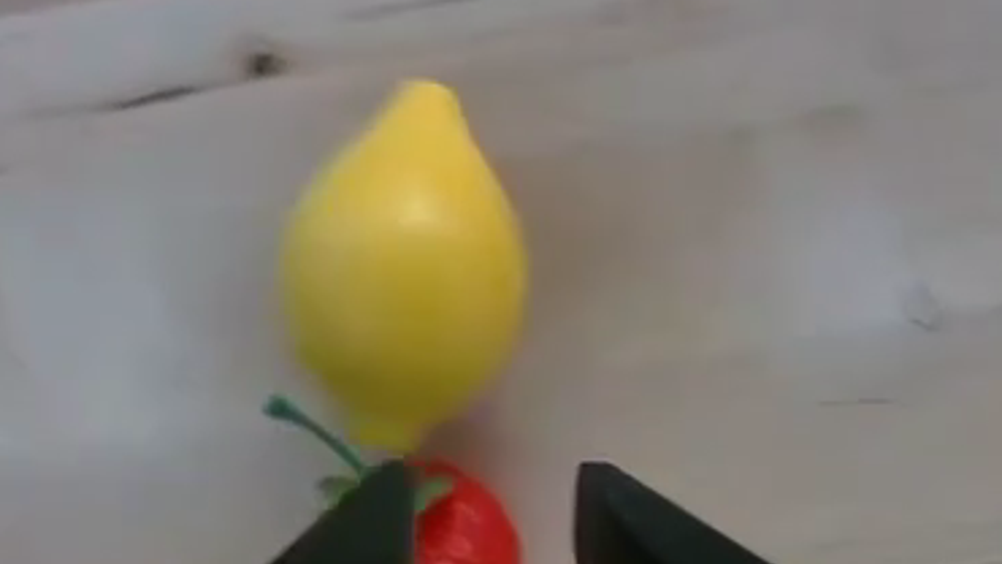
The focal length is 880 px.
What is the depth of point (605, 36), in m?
0.17
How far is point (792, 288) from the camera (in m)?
0.18
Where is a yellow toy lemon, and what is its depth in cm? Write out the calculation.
Pixel: (404, 256)
Edges: (339, 152), (467, 403)
Span in the image = √((467 − 339)² + (403 − 152)²) = 282 px
Physical span ≈ 4.8 cm
Depth = focal length × physical span / span in the image = 880 × 4.8 / 282 = 15.0 cm
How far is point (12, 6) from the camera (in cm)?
16.9
